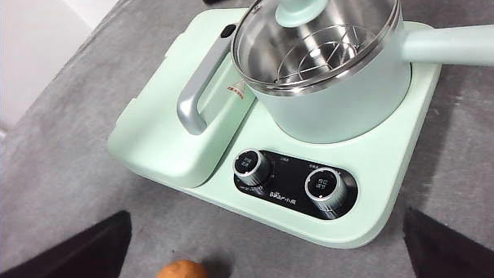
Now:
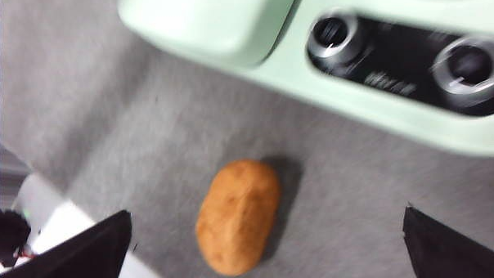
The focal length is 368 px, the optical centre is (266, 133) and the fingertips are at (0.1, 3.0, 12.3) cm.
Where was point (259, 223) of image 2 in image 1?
out of view
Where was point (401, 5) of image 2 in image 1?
[293, 147]
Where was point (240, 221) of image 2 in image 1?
out of view
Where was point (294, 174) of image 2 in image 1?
[223, 275]
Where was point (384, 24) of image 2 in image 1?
[280, 158]
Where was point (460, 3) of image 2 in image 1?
[326, 146]
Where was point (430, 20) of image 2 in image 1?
[309, 156]
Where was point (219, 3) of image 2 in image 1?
[178, 142]
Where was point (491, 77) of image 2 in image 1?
[335, 191]
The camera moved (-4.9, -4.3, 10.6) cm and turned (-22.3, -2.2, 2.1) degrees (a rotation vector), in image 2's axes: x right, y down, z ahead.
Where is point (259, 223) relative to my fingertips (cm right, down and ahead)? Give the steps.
Same point in image 1: out of view, so can't triangulate
Depth ≈ 28.2 cm
Right of the camera = (x - centre x) * depth / focal length = (259 - 266) * 28.2 / 368 = -0.5 cm
Down from the camera = (y - centre y) * depth / focal length = (223 - 133) * 28.2 / 368 = 6.9 cm
From the fingertips = (right, down, depth) - fingertips = (-0.5, 6.9, 28.2) - (0.1, 3.0, 12.3) = (-0.6, 3.9, 15.9) cm
Between the fingers? no
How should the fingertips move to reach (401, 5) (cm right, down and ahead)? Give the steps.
Same point in image 1: (293, 147)
Lens distortion: small
Without the rotation = (293, 147) rotated by (22.3, 2.2, -2.1) degrees = (307, -3)
Parallax in x = 307 - 401 = -94 px
Pixels from centre = 307 - 266 = 41 px
Depth = (focal length * move right - pixels from centre * move ahead) / parallax = (368 * (-4.9) - 41 * 10.6) / (-94) = (-1803.2 - 434.6) / (-94) = -2237.8 / (-94) = 23.8 cm
Right of the camera = (x - centre x) * depth / focal length = (401 - 266) * 23.8 / 368 = 8.7 cm
Down from the camera = (y - centre y) * depth / focal length = (5 - 133) * 23.8 / 368 = -8.3 cm
From the fingertips = (right, down, depth) - fingertips = (8.7, -8.3, 23.8) - (0.1, 3.0, 12.3) = (8.6, -11.3, 11.5) cm
Between the fingers? no
